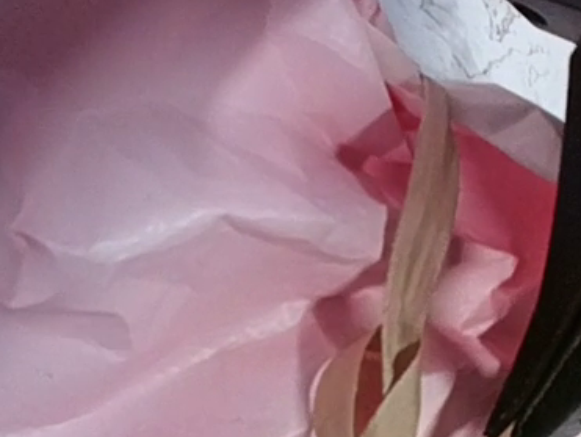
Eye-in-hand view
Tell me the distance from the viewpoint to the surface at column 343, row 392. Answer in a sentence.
The distance between the lens and the surface at column 343, row 392 is 3.5 inches.
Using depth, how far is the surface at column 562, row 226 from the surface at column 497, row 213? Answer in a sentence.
The Euclidean distance from the surface at column 562, row 226 to the surface at column 497, row 213 measures 1.3 inches.
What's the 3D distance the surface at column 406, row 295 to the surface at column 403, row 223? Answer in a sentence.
A straight line from the surface at column 406, row 295 to the surface at column 403, row 223 would be 0.5 inches long.
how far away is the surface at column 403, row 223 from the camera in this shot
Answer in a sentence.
The surface at column 403, row 223 appears at a camera distance of 3.7 inches.
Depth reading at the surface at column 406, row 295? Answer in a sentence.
Relative to the camera, the surface at column 406, row 295 sits at a depth of 3.7 inches.
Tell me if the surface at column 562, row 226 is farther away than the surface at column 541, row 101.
no
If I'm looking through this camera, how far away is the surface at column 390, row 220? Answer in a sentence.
In this image, the depth of the surface at column 390, row 220 is roughly 3.9 inches.
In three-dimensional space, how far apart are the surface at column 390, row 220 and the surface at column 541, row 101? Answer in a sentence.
The direct distance between the surface at column 390, row 220 and the surface at column 541, row 101 works out to 5.3 inches.
